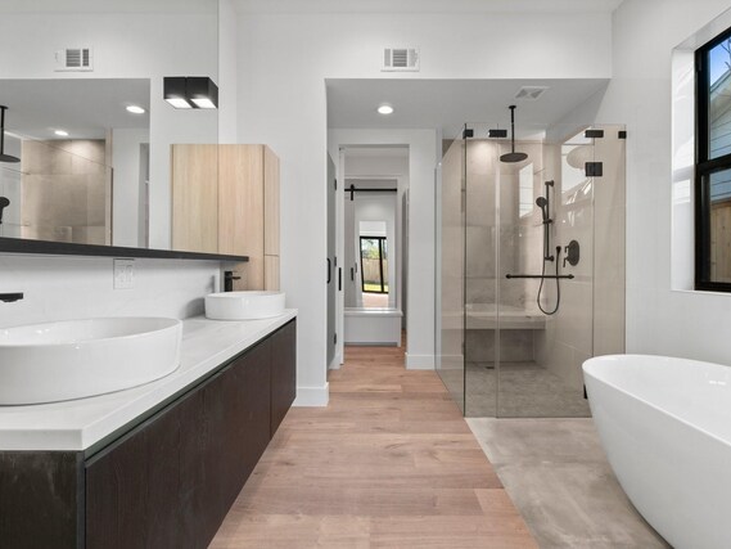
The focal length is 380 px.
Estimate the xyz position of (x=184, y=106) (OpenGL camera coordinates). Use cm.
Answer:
(-100, 93, -217)

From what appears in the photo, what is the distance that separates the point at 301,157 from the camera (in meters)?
2.99

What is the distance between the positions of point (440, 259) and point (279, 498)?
271 centimetres

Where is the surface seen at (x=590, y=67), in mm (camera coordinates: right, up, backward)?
(1736, 1595, -2888)

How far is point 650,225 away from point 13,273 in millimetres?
3165

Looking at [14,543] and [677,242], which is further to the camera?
[677,242]

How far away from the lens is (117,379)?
0.88m

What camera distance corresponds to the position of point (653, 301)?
2425 mm

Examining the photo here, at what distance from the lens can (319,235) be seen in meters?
2.98

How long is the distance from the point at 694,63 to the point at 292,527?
3.37 m

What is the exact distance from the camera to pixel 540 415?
272 cm

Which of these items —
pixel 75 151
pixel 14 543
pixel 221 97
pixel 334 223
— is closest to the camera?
pixel 14 543

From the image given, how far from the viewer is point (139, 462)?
838 mm

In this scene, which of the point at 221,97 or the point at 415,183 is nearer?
the point at 221,97

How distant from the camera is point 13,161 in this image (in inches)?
43.2

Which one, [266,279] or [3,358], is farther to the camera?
[266,279]

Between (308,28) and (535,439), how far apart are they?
3320 mm

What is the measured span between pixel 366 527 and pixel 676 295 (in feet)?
7.12

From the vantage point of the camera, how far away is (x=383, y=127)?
155 inches

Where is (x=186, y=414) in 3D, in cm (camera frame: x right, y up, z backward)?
(-48, -37, -105)

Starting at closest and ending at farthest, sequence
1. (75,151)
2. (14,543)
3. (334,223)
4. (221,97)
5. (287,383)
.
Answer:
(14,543) → (75,151) → (287,383) → (221,97) → (334,223)

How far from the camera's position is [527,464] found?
2033 mm

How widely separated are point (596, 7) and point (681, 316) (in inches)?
92.6
